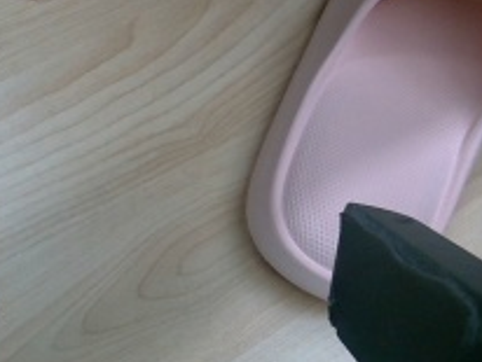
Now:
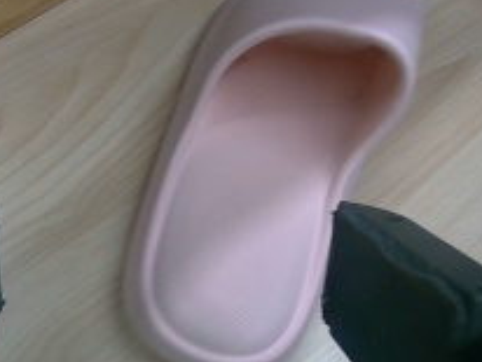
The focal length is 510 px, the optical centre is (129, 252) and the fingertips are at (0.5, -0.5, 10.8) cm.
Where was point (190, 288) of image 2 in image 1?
[321, 209]
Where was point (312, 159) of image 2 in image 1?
[450, 103]
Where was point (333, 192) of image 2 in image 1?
[471, 136]
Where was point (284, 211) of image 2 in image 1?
[416, 150]
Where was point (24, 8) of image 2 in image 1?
out of view
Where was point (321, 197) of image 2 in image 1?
[458, 140]
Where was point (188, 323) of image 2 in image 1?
[315, 241]
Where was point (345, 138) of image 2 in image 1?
out of view
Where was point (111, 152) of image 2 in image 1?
[240, 76]
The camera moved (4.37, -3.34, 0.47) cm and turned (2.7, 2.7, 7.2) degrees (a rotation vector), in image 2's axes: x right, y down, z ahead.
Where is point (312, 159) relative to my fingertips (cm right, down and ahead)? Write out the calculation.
Match in image 1: (450, 103)
Lens distortion: small
With the camera's turn undone = (450, 103) rotated by (-2.7, -2.7, -7.2) degrees = (395, 96)
Disparity in x = 395 - 312 = 83 px
Pixels from centre = 395 - 129 = 266 px
Depth = (focal length * move right - pixels from centre * move ahead) / disparity = (510 * 4.37 - 266 * 0.47) / 83 = (2228.7 - 125.02) / 83 = 2103.68 / 83 = 25.3 cm
Right of the camera = (x - centre x) * depth / focal length = (312 - 129) * 25.3 / 510 = 9.1 cm
Down from the camera = (y - centre y) * depth / focal length = (159 - 252) * 25.3 / 510 = -4.6 cm
Offset = (right, down, depth) - fingertips = (9.1, -4.6, 25.3) - (0.5, -0.5, 10.8) = (8.6, -4.1, 14.5) cm
If I closed now, would that point be between the fingertips? no
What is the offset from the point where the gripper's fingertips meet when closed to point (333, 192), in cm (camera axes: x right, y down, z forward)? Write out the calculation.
Match in image 1: (471, 136)
Lens distortion: small
With the camera's turn undone = (471, 136) rotated by (-2.7, -2.7, -7.2) degrees = (419, 125)
Disparity in x = 419 - 333 = 86 px
Pixels from centre = 419 - 129 = 290 px
Depth = (focal length * move right - pixels from centre * move ahead) / disparity = (510 * 4.37 - 290 * 0.47) / 86 = (2228.7 - 136.3) / 86 = 2092.4 / 86 = 24.3 cm
Right of the camera = (x - centre x) * depth / focal length = (333 - 129) * 24.3 / 510 = 9.7 cm
Down from the camera = (y - centre y) * depth / focal length = (192 - 252) * 24.3 / 510 = -2.9 cm
Offset = (right, down, depth) - fingertips = (9.7, -2.9, 24.3) - (0.5, -0.5, 10.8) = (9.2, -2.4, 13.5) cm
If I closed now, would that point be between the fingertips? no
